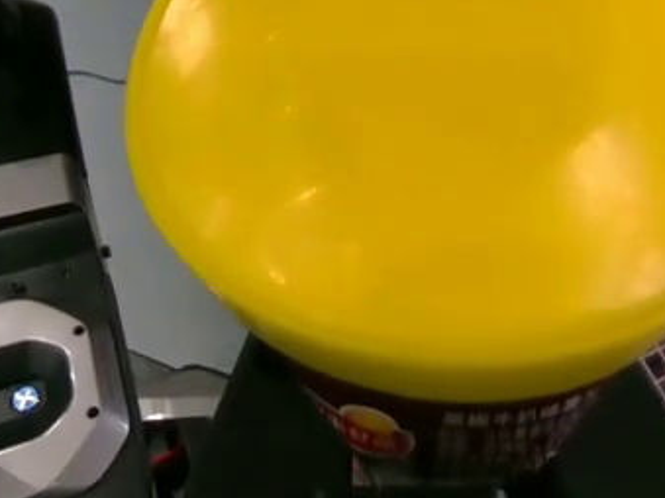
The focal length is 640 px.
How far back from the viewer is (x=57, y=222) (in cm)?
46.3

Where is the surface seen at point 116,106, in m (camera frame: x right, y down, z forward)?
(-0.469, -0.312, 1.408)

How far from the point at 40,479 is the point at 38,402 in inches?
2.08

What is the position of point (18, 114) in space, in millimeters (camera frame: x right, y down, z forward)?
(-244, -105, 505)

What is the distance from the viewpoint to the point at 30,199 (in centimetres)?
46.3

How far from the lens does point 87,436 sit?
1.287 ft

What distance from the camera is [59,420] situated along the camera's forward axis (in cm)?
39.6

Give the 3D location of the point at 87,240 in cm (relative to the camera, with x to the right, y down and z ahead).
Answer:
(-17.6, -0.7, 47.3)

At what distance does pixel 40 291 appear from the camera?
0.452 metres

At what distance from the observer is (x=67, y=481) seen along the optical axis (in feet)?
1.258

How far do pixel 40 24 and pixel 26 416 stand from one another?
0.341 m

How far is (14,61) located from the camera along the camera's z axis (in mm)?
533

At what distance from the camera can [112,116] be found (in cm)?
139.8

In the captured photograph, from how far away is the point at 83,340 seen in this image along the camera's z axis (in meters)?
0.423
